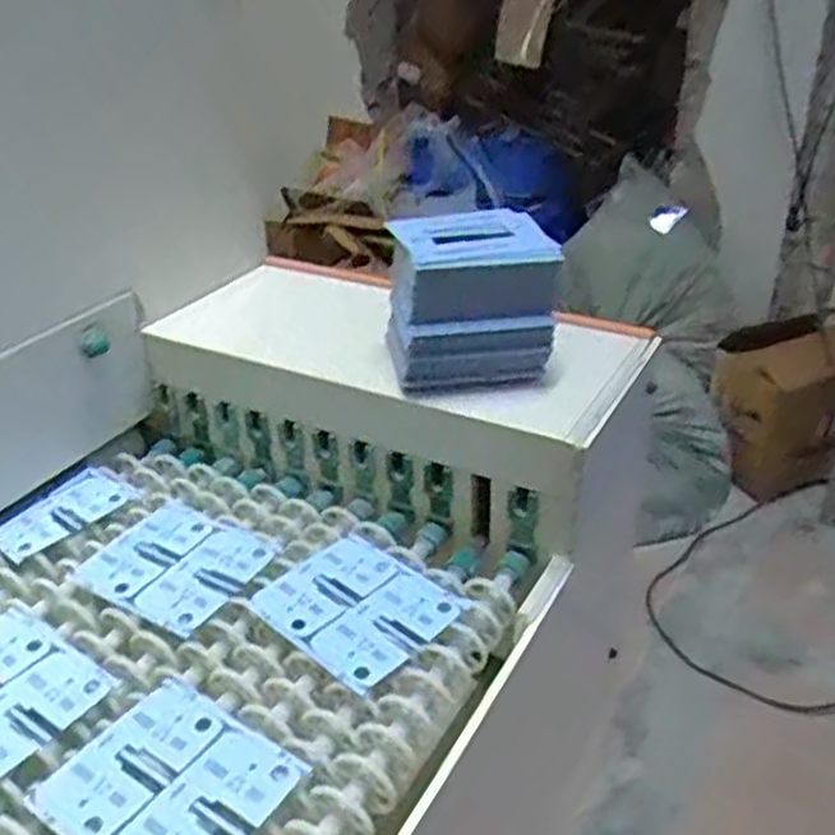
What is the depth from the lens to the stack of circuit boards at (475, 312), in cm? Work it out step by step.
Edge pixels: (473, 211), (473, 388)
Real span across the view ≈ 14.1 cm
Apparent span = 388 − 211 = 177 px
Focal length ≈ 870 px
Distance = focal length × real span ÷ apparent span = 870 × 14.1 ÷ 177 = 69.3 cm
